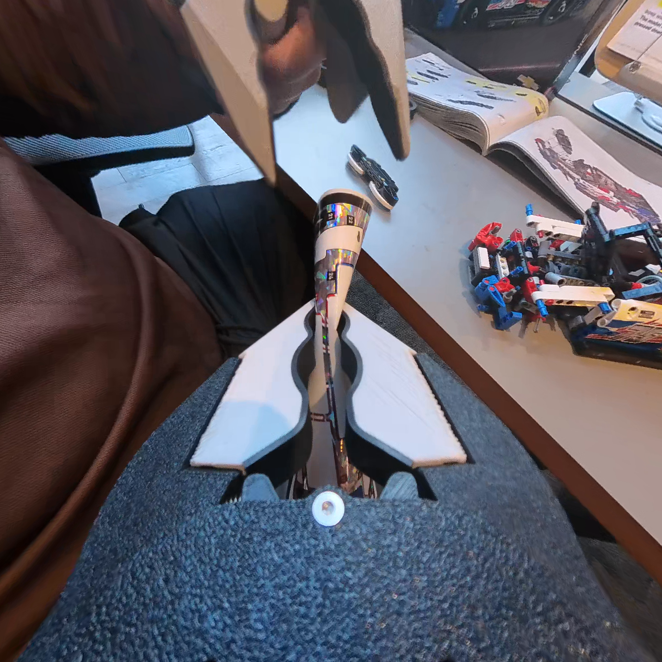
Where along the depth axis is the open instruction booklet seen at (501,114), counting from the camera? (Unit: centimetres) Number only.
39.1
How far does the point at (643,127) lie from the point of view of this shot? (Unit: centimetres) Number only.
49.9
Distance between the open instruction booklet seen at (501,114) and the point at (651,291) please
(Unit: centimetres) Number only.
32.3
